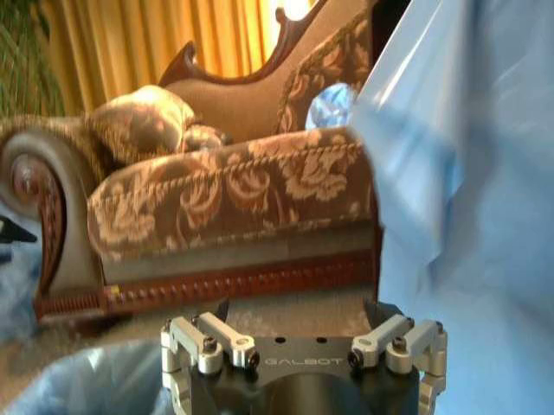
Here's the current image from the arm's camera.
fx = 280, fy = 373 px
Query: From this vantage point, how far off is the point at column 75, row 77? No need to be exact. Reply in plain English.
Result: The z-distance from the camera to the point at column 75, row 77 is 2404 millimetres.
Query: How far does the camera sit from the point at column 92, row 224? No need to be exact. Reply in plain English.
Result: The point at column 92, row 224 is at a depth of 895 millimetres.
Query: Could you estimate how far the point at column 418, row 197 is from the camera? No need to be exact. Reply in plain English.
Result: Seen from the camera, the point at column 418, row 197 lies at a depth of 197 millimetres.
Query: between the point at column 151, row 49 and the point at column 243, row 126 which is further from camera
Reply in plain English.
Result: Of the point at column 151, row 49 and the point at column 243, row 126, the one farther from the camera is the point at column 151, row 49.
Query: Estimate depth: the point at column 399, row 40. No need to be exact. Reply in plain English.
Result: From the viewpoint of this photo, the point at column 399, row 40 is 223 millimetres away.
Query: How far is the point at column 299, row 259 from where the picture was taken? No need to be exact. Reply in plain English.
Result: The point at column 299, row 259 appears at a camera distance of 987 millimetres.
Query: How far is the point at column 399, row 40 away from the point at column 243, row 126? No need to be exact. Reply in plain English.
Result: In the real scene, the point at column 399, row 40 and the point at column 243, row 126 are separated by 1502 millimetres, point to point.
